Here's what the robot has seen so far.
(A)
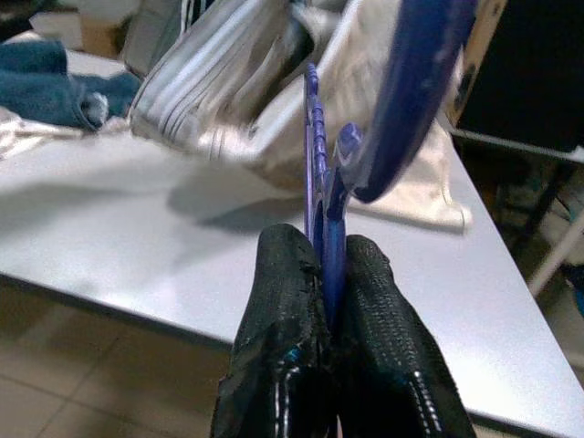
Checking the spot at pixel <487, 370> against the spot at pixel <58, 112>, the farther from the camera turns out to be the spot at pixel <58, 112>.
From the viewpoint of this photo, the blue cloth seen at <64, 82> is 21.3 inches away.
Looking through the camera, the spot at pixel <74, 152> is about 18.8 inches away.
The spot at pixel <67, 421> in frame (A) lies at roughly 33.0 inches from the camera.
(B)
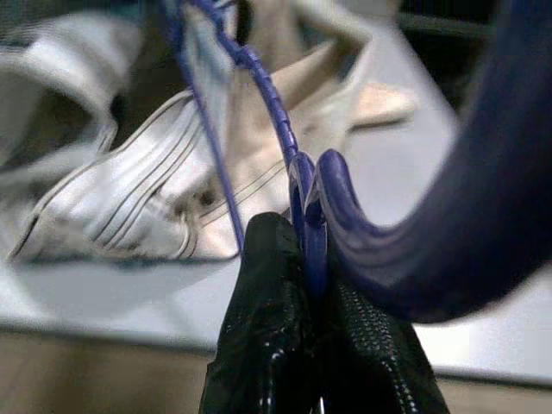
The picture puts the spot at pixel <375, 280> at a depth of 2.4 inches.
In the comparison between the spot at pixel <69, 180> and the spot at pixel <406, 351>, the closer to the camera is the spot at pixel <406, 351>.
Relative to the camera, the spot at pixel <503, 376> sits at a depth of 7.4 inches.
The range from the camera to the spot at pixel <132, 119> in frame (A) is 11.3 inches.
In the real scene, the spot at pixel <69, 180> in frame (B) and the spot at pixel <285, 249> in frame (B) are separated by 6.2 inches, point to point.
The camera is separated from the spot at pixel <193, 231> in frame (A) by 14.6 inches.
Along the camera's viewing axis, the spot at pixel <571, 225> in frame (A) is 35.9 inches out.
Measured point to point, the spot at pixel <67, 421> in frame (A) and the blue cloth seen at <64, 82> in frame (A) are 29.5 inches apart.
